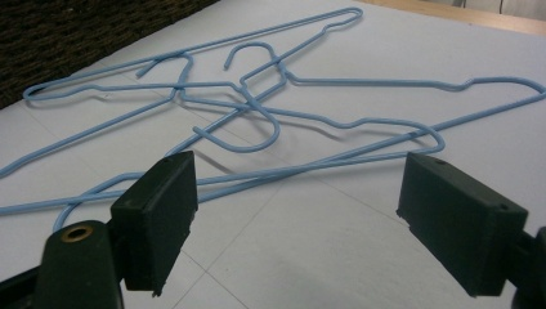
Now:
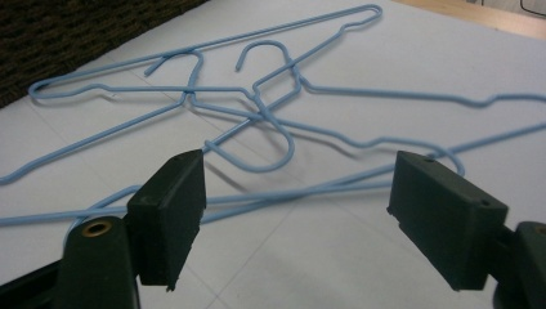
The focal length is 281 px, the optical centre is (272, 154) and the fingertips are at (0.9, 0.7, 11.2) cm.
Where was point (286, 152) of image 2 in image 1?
[271, 135]
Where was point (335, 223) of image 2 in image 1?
[322, 198]
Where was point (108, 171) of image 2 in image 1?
[100, 162]
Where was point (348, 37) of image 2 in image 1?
[331, 37]
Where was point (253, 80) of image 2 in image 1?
[240, 75]
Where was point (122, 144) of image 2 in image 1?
[114, 138]
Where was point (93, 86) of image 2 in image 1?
[86, 87]
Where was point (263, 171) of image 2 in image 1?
[249, 152]
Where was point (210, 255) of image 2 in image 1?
[199, 233]
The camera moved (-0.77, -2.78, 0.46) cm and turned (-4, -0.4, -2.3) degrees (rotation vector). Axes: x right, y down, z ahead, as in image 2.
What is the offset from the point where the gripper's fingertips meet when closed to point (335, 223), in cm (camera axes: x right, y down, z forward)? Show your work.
Same point in image 1: (322, 198)
Lens distortion: small
With the camera's turn undone = (322, 198) rotated by (4, 0.4, 2.3) degrees = (322, 180)
Parallax in y = 180 - 223 = -43 px
Pixels from centre = 180 - 154 = 26 px
Depth = (focal length * move down - pixels from centre * move ahead) / parallax = (281 * (-2.78) - 26 * 0.46) / (-43) = (-781.18 - 11.96) / (-43) = -793.14 / (-43) = 18.4 cm
Right of the camera = (x - centre x) * depth / focal length = (335 - 272) * 18.4 / 281 = 4.1 cm
Down from the camera = (y - centre y) * depth / focal length = (223 - 154) * 18.4 / 281 = 4.5 cm
From the fingertips = (right, down, depth) - fingertips = (4.1, 4.5, 18.4) - (0.9, 0.7, 11.2) = (3.2, 3.8, 7.2) cm
Between the fingers? no
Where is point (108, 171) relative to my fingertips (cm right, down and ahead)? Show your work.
Same point in image 1: (100, 162)
Lens distortion: small
With the camera's turn undone = (100, 162) rotated by (4, 0.4, 2.3) degrees = (103, 136)
Parallax in y = 136 - 171 = -35 px
Pixels from centre = 136 - 154 = -18 px
Depth = (focal length * move down - pixels from centre * move ahead) / parallax = (281 * (-2.78) - (-18) * 0.46) / (-35) = (-781.18 - (-8.28)) / (-35) = -772.9 / (-35) = 22.1 cm
Right of the camera = (x - centre x) * depth / focal length = (108 - 272) * 22.1 / 281 = -12.9 cm
Down from the camera = (y - centre y) * depth / focal length = (171 - 154) * 22.1 / 281 = 1.3 cm
From the fingertips = (right, down, depth) - fingertips = (-12.9, 1.3, 22.1) - (0.9, 0.7, 11.2) = (-13.8, 0.6, 10.9) cm
Between the fingers? no
